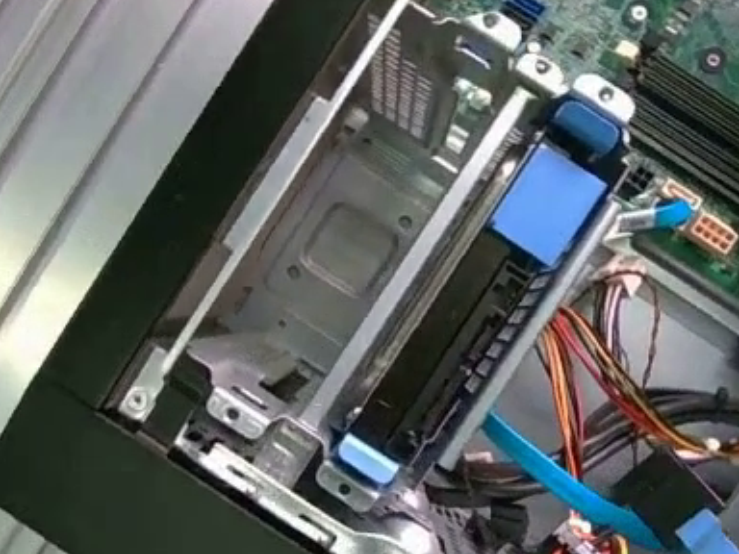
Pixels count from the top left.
Q: As seen in the photo, which lies farther from the camera: the spot at (33, 135) or the spot at (383, 441)?
A: The spot at (33, 135).
Q: quick check: the spot at (407, 422) or the spot at (684, 104) closer to cam?
A: The spot at (407, 422).
Q: Tell me how far into the scene the spot at (609, 100) sits, measured from the camera. Round it.
A: 21 centimeters.
